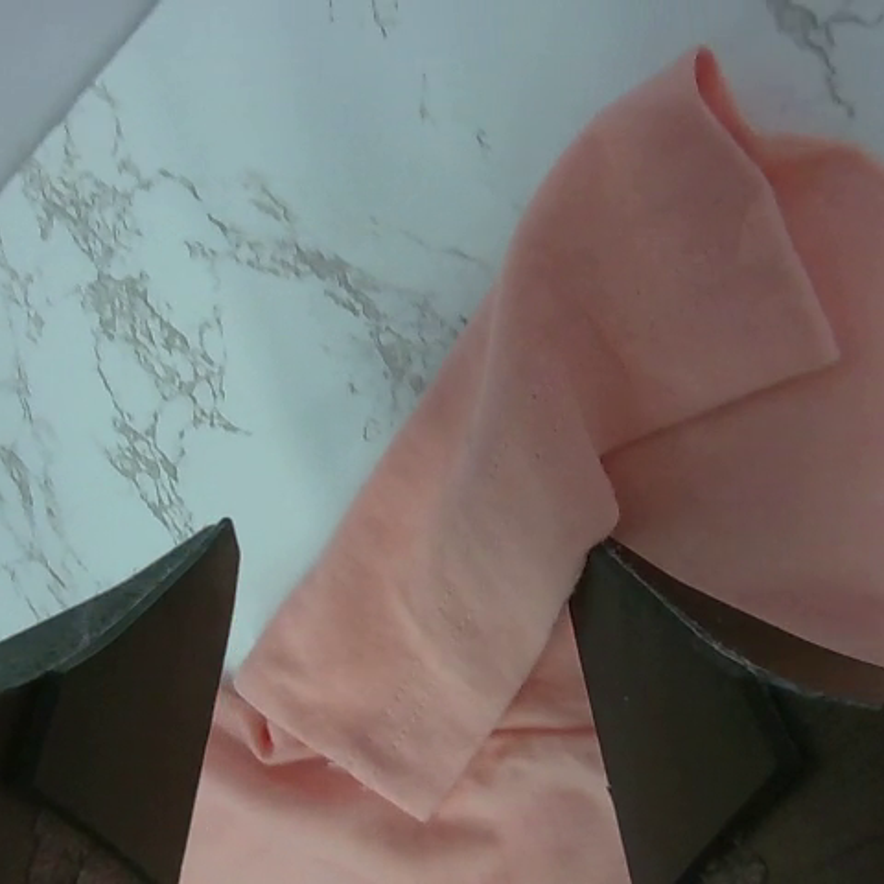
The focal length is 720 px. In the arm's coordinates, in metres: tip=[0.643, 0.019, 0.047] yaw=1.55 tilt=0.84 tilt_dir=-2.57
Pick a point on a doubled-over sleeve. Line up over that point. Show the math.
Doubled-over sleeve: at (560, 461)
Spot straight below the gripper: (441, 521)
Offset right in the picture ≈ 0.029 m
Offset up in the picture ≈ 0.018 m
Picture right, in the arm's axes = (cos(yaw), sin(yaw)) = (cos(1.55), sin(1.55)) = (0.021, 1.000)
Picture up, in the arm's axes = (-sin(yaw), cos(yaw)) = (-1.000, 0.021)
Move = offset right × picture right + offset up × picture up = 0.029 × (0.021, 1.000) + 0.018 × (-1.000, 0.021) = (-0.017, 0.029) m
Goal = tip + move = (0.643, 0.019) + (-0.017, 0.029) = (0.626, 0.048) m
Distance to move = √((-0.017)² + 0.029²) = 0.034 m
Lined up before the move (within 0.02 m)? 0.034 ≥ 0.02, so no
